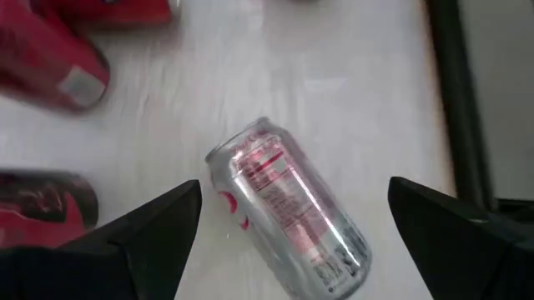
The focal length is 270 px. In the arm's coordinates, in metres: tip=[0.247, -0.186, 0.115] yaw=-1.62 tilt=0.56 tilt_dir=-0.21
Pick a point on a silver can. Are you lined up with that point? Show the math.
Silver can: pixel (304, 234)
Going straight down, the gripper lands at: (272, 198)
Offset right in the image: about 0.020 m
Offset up in the image: about -0.021 m
Image right, in the arm's axes = (cos(yaw), sin(yaw)) = (cos(-1.62), sin(-1.62)) = (-0.049, -0.999)
Image up, in the arm's axes = (-sin(yaw), cos(yaw)) = (0.999, -0.049)
Move = offset right * image right + offset up * image up = 0.020 * (-0.049, -0.999) + (-0.021) * (0.999, -0.049) = (-0.022, -0.019) m
Goal = tip + move = (0.247, -0.186) + (-0.022, -0.019) = (0.225, -0.205) m
Distance to move = sqrt((-0.022)^2 + (-0.019)^2) = 0.029 m
Lined up (within 0.02 m)? 0.029 >= 0.02, so no
